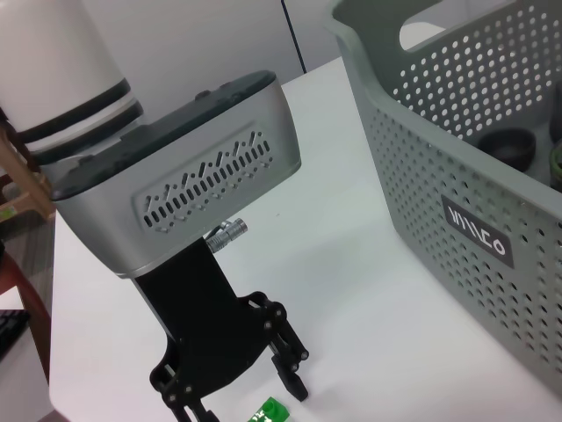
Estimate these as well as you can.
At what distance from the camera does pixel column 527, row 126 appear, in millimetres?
Close to 487 mm.
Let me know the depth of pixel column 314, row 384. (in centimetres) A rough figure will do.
Close to 37 cm.
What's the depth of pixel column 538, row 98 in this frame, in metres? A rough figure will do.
0.48 m.
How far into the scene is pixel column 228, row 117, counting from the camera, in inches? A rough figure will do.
Roughly 9 in from the viewpoint.
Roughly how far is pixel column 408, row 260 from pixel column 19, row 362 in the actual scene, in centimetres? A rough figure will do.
approx 65 cm
